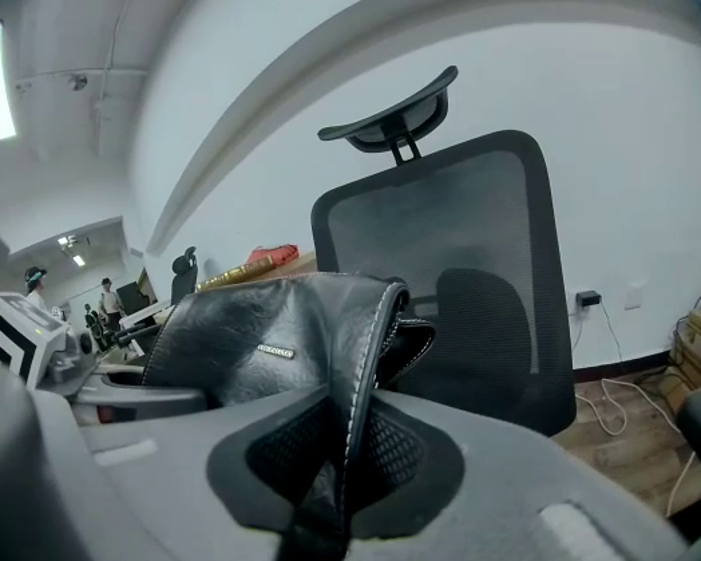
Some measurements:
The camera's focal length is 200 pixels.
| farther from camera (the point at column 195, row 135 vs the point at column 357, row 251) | point at column 195, row 135 |
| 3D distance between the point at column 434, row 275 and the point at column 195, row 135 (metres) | 1.290 |
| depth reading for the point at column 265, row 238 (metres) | 0.967 |
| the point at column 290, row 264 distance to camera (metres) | 0.720 |
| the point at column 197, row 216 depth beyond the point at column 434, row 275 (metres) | 0.909 |
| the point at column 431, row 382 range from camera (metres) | 0.296 |
